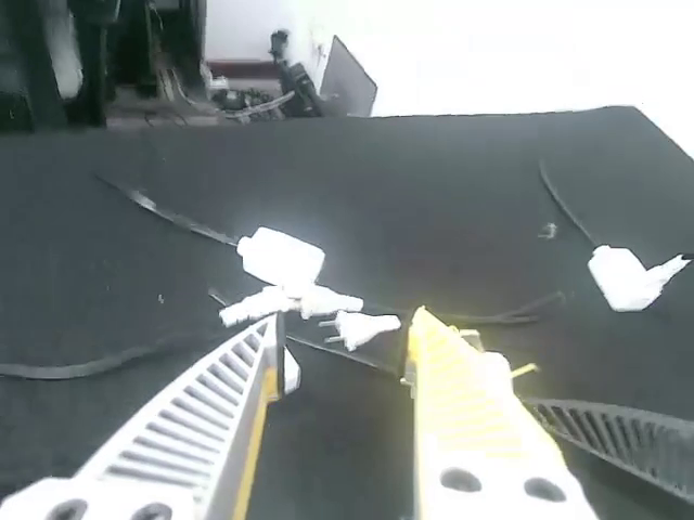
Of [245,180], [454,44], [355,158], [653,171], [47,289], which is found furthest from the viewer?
[454,44]

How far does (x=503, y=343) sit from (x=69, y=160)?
0.329 meters

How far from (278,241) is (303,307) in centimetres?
4.7

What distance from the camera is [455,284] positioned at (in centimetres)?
35.5

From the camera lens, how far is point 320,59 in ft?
5.114

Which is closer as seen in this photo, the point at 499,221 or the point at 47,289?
the point at 47,289

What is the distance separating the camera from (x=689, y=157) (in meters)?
0.555

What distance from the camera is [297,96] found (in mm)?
1436

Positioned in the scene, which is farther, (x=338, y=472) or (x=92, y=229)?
(x=92, y=229)

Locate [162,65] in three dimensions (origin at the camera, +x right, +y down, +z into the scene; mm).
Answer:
(-576, -624, 1655)

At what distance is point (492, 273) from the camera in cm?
37.0

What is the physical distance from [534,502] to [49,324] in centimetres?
27.4

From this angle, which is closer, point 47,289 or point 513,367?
point 47,289

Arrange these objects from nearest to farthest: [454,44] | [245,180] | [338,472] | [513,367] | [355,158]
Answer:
[338,472]
[513,367]
[245,180]
[355,158]
[454,44]

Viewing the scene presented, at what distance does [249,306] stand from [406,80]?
1.075 m

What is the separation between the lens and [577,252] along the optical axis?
405 millimetres

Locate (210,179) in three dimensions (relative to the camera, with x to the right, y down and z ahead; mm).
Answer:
(-93, -55, 373)

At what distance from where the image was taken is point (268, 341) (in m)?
0.110

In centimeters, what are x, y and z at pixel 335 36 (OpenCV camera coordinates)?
(0.4, -65.2, 149.3)

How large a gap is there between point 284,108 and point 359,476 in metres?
1.348

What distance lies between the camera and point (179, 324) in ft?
0.945

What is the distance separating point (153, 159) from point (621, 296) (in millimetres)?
366

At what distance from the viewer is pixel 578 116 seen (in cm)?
56.6
